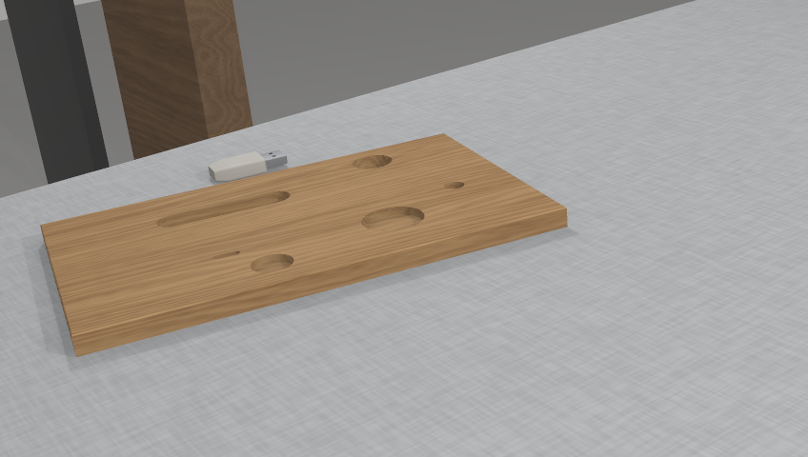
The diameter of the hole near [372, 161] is 0.8in.
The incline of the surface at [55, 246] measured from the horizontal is 0°.
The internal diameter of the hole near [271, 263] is 0.7in.
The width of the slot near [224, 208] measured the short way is 0.6in.
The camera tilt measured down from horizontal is 23°.
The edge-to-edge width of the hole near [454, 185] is 0.4in.
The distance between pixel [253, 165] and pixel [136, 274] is 5.3in.
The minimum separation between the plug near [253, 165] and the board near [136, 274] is 1.0in.
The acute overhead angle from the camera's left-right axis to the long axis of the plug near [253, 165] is 25°.
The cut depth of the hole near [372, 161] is 0.2in.
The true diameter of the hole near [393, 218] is 1.1in.
